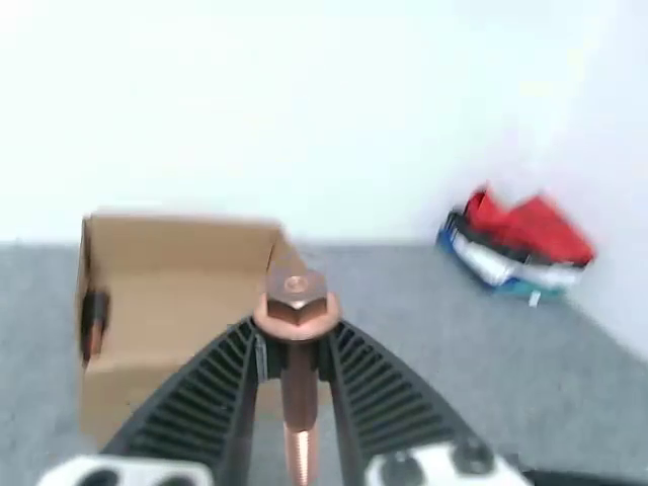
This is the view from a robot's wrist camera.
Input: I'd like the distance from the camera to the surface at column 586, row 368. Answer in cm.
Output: 56.2 cm
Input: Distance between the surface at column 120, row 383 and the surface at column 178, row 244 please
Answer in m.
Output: 0.197 m
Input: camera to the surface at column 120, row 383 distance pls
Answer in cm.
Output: 28.0 cm
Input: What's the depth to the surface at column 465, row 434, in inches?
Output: 3.1 in
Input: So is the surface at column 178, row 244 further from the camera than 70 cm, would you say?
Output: No
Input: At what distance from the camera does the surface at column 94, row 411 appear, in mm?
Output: 284 mm
